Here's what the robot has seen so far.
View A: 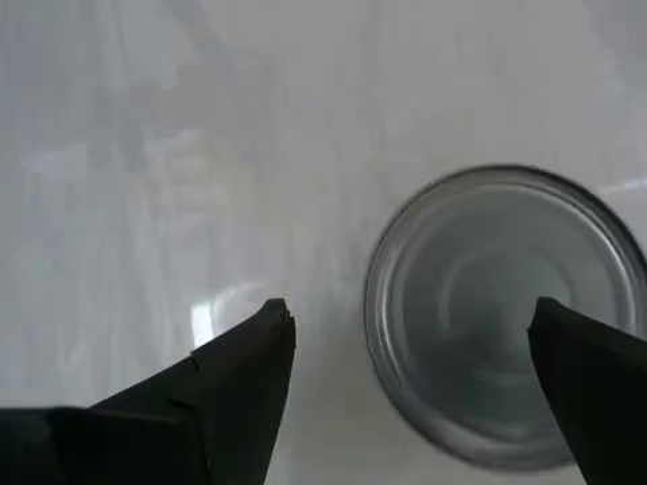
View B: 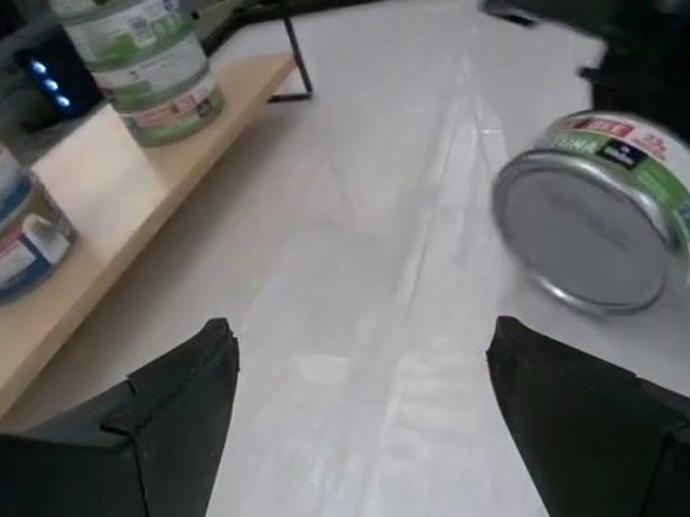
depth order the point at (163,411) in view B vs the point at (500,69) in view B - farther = The point at (500,69) in view B
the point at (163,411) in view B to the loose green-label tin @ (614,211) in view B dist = 17.6cm
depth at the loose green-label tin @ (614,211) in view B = 18.0cm
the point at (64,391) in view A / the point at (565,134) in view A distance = 21.6cm
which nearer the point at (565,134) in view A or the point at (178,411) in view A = The point at (178,411) in view A
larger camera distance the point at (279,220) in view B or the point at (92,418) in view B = The point at (279,220) in view B
